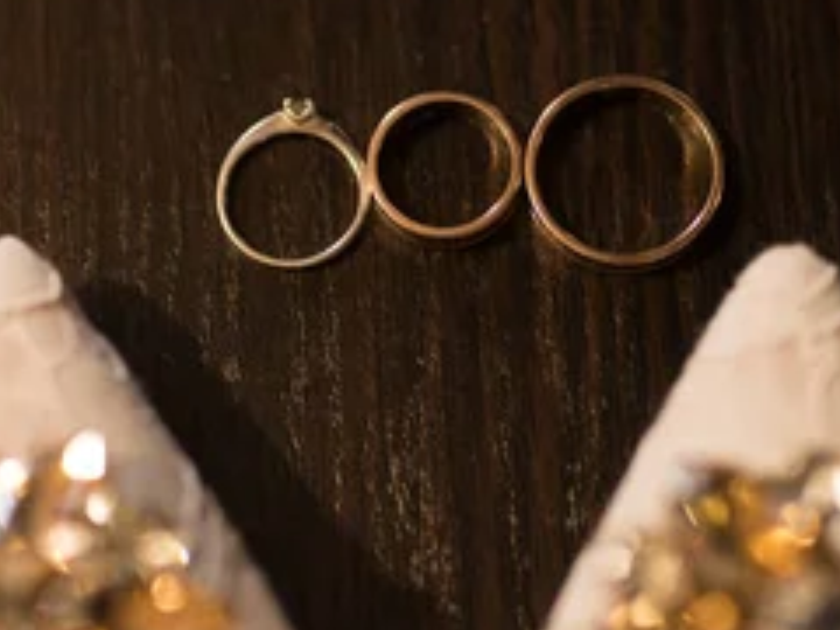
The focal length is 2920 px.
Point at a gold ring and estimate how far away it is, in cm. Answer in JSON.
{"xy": [680, 124], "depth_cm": 32.4}
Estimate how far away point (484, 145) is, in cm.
32.5
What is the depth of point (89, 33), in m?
0.33
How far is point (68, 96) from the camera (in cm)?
32.5
